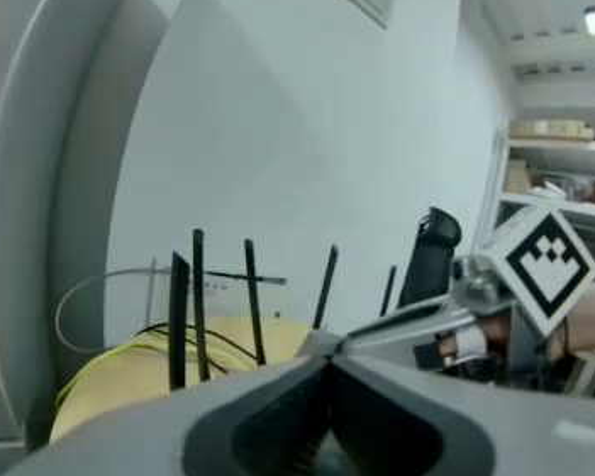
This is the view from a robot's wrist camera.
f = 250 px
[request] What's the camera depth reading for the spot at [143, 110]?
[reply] 40.0cm
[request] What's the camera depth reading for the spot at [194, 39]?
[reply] 40.0cm
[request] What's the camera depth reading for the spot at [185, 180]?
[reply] 46.8cm
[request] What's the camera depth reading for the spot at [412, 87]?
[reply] 68.0cm
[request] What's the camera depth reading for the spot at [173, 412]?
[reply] 6.3cm
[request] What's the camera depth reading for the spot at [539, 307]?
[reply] 11.6cm
